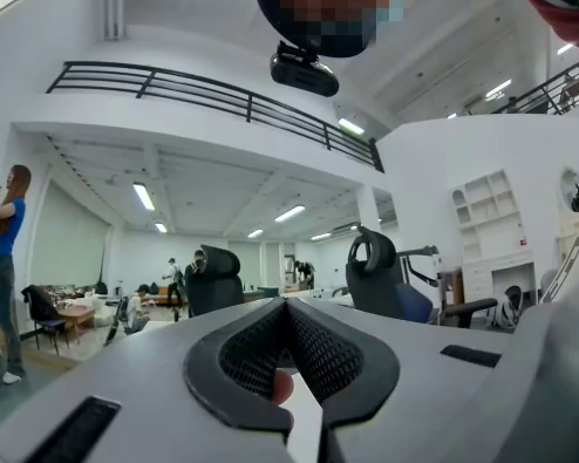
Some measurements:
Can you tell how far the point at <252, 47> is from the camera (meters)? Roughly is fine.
2.3 m
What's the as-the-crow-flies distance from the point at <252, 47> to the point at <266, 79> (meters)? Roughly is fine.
0.8 m
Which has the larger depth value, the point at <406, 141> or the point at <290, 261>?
The point at <290, 261>
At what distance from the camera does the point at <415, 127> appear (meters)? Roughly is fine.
2.7 m
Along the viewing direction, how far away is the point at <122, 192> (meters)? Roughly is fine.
2.8 m
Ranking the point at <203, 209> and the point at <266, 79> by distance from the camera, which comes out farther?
The point at <203, 209>
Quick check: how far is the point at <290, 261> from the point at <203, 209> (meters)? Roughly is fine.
4.3 m
